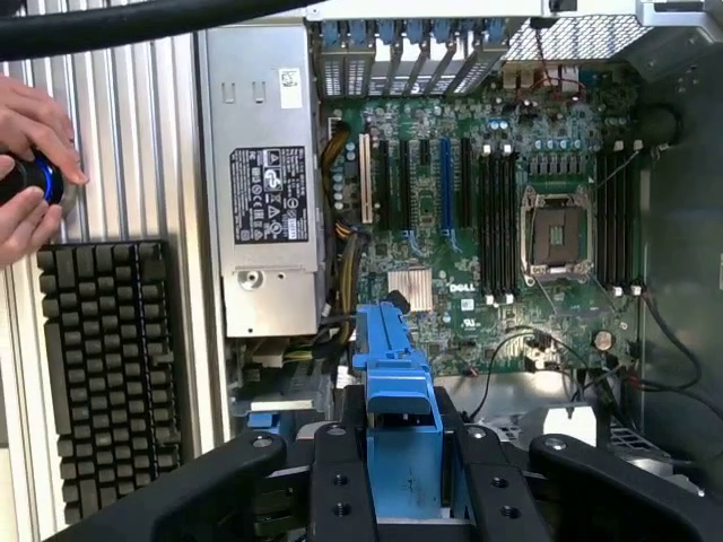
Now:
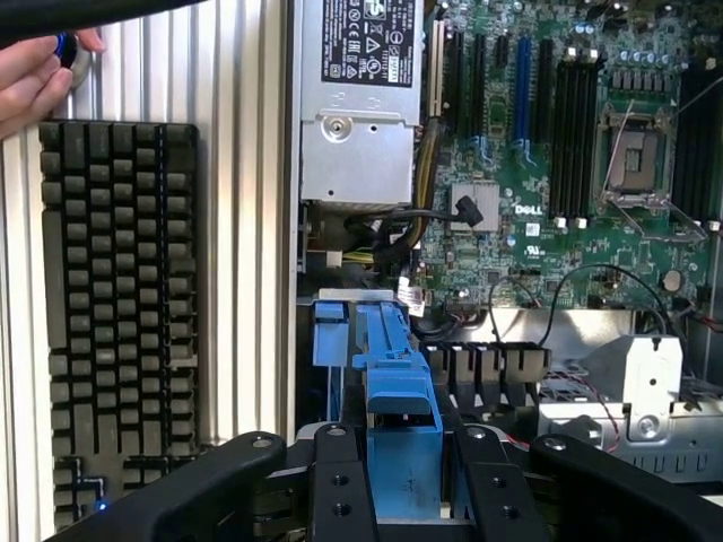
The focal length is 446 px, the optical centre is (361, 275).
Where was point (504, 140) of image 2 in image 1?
[434, 228]
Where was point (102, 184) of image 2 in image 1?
[90, 298]
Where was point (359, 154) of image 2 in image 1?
[271, 297]
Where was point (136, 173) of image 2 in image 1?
[116, 287]
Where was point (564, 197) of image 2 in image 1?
[493, 274]
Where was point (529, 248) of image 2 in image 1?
[465, 322]
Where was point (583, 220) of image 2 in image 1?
[510, 296]
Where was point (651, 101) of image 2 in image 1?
[569, 180]
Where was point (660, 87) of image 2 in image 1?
[575, 168]
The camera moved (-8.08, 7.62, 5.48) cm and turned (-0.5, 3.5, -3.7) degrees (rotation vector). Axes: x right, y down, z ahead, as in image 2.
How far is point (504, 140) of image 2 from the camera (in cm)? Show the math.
In image 1: (434, 228)
Lens distortion: small
With the camera's turn undone = (434, 228) rotated by (0.5, -3.5, 3.7) degrees = (409, 228)
Parallax in x = 409 - 504 = -95 px
Pixels from centre = 409 - 361 = 48 px
Depth = (focal length * move right - pixels from centre * move ahead) / parallax = (446 * (-8.08) - 48 * 5.48) / (-95) = (-3603.68 - 263.04) / (-95) = -3866.72 / (-95) = 40.7 cm
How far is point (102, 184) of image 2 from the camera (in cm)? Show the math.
In image 1: (90, 298)
Lens distortion: small
With the camera's turn undone = (90, 298) rotated by (0.5, -3.5, 3.7) degrees = (50, 276)
Parallax in y = 276 - 184 = 92 px
Pixels from centre = 276 - 275 = 1 px
Depth = (focal length * move down - pixels from centre * move ahead) / parallax = (446 * 7.62 - 1 * 5.48) / 92 = (3398.52 - 5.48) / 92 = 3393.04 / 92 = 36.9 cm
